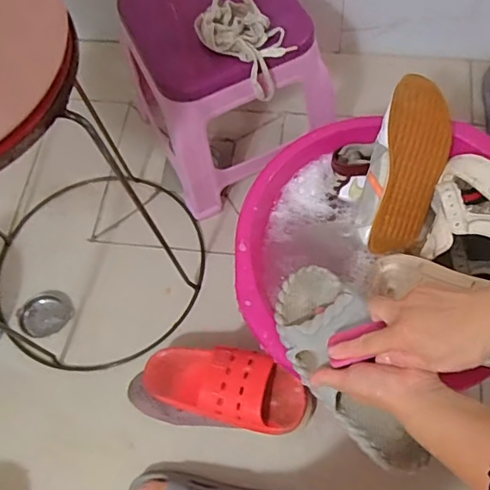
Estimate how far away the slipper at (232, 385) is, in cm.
67.2
